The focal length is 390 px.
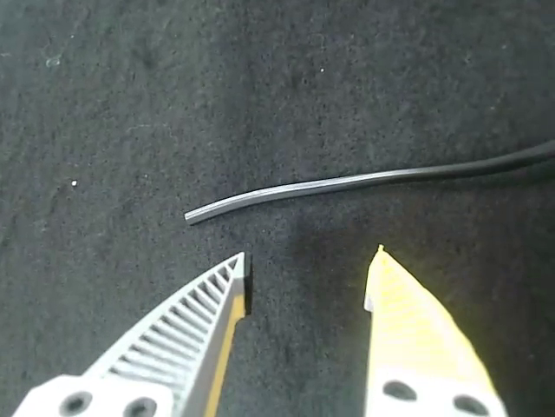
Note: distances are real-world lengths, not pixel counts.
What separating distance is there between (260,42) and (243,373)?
0.158 metres

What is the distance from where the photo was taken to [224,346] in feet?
0.347

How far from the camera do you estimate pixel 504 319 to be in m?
0.143

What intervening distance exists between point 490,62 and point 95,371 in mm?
166

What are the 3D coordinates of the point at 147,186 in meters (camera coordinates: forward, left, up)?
(0.213, 0.071, 0.011)

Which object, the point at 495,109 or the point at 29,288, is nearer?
the point at 495,109

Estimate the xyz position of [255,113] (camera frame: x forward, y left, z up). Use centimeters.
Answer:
(19.1, 1.1, 4.6)

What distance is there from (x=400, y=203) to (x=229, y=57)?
11.2 cm

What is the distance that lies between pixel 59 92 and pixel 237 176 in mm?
142

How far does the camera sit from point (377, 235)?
16.3cm

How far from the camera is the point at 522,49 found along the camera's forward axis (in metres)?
0.148

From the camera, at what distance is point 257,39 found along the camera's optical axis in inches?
7.62

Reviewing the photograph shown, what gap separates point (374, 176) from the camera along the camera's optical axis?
0.164 m

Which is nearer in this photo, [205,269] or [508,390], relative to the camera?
[508,390]

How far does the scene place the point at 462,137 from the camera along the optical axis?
0.154 m

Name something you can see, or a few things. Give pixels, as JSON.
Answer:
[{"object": "loose wire", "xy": [347, 182]}]

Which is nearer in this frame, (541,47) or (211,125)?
(541,47)

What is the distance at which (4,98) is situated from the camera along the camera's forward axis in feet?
0.887
